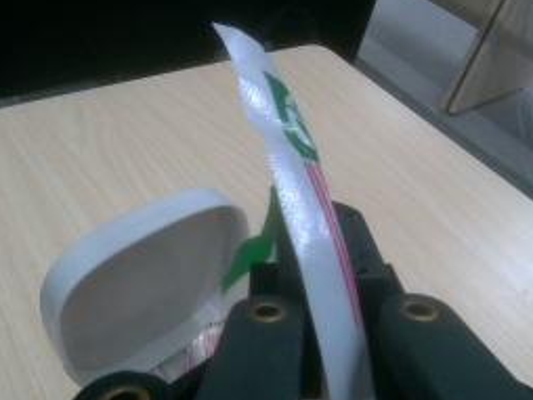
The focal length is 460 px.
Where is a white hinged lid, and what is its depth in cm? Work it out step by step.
Location: (143, 277)
Endpoints: (48, 336), (243, 239)
Size in pixels = sqrt((243 - 48)**2 + (336 - 239)**2) = 218 px
Physical size ~ 7.4 cm
Depth = focal length * physical size / size in pixels = 460 * 7.4 / 218 = 15.6 cm
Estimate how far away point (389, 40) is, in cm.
212.2
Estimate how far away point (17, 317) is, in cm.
29.6
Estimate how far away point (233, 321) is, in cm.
6.9
